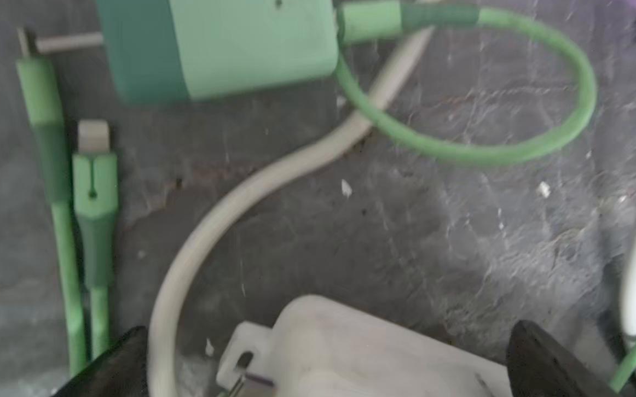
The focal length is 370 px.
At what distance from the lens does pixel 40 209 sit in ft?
0.314

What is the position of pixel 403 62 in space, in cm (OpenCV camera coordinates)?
(2.6, -3.9, 10.5)

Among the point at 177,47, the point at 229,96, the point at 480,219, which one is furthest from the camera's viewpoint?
the point at 480,219

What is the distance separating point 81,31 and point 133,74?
0.108 feet

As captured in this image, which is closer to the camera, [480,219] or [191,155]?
[191,155]

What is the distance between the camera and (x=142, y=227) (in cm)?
10.1

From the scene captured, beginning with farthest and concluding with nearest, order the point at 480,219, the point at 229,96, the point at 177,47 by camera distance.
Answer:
the point at 480,219 → the point at 229,96 → the point at 177,47

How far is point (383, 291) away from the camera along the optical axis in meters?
0.121

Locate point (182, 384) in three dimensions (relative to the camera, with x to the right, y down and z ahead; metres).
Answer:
(-0.038, 0.048, 0.114)

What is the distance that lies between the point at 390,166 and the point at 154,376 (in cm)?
8.3

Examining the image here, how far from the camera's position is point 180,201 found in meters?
0.102

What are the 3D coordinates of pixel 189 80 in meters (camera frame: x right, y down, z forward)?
(-0.025, -0.022, 0.071)

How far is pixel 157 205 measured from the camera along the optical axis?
0.330 ft

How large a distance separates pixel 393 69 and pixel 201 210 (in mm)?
67

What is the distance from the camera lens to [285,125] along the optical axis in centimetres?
10.2

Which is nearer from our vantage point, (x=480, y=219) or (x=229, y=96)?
(x=229, y=96)

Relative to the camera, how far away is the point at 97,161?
3.58 inches

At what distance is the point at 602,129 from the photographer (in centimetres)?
12.6

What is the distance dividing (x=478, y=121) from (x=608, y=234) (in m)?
0.071

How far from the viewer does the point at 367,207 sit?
114 mm

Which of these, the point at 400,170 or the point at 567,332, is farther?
the point at 567,332

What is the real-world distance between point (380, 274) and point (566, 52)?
92 millimetres

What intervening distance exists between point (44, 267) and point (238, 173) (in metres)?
0.052
